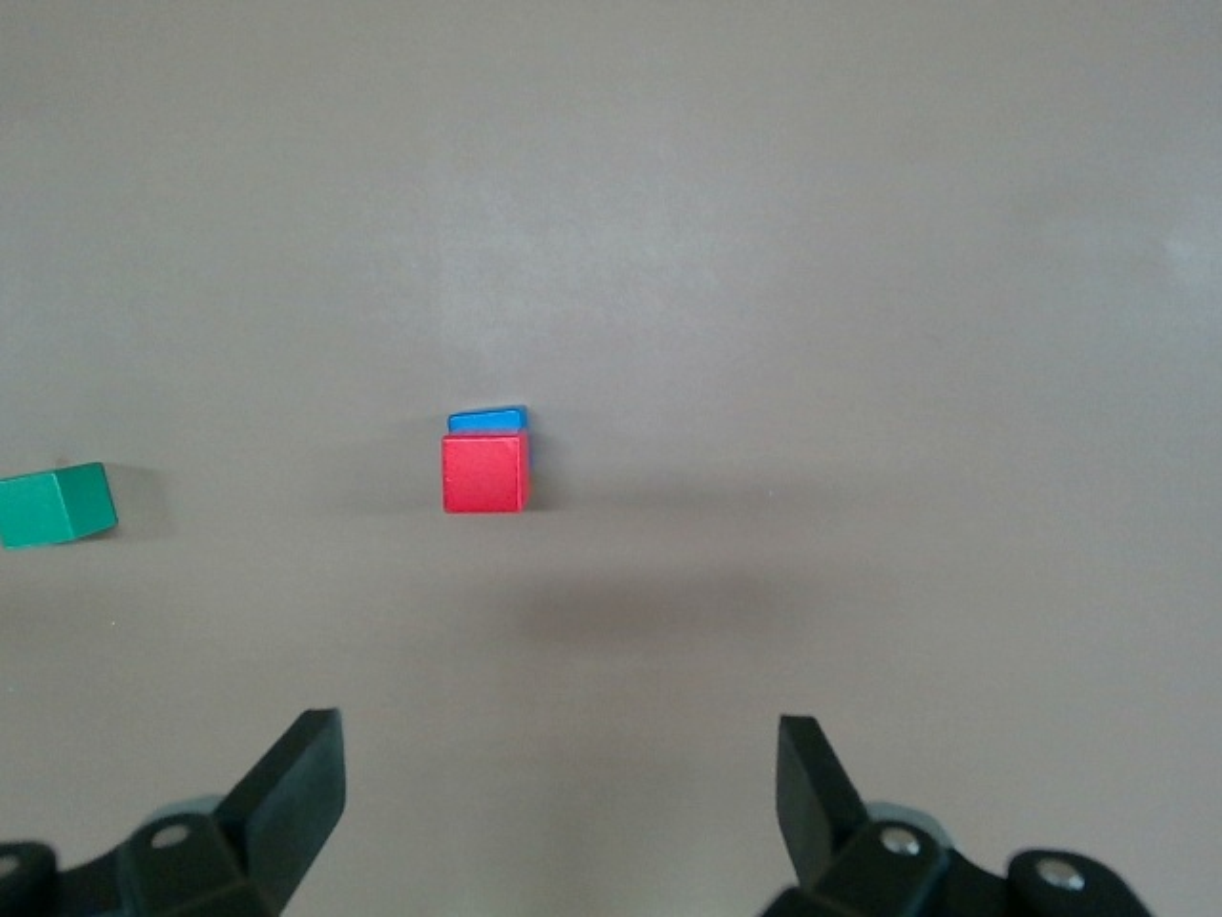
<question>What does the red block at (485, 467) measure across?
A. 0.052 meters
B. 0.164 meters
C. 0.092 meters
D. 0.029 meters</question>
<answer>A</answer>
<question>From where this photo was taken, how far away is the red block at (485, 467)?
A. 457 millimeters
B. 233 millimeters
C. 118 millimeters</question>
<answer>A</answer>
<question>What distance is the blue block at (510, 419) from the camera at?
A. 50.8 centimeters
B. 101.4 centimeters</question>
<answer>A</answer>
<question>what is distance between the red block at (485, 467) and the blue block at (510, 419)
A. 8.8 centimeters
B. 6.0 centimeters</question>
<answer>B</answer>
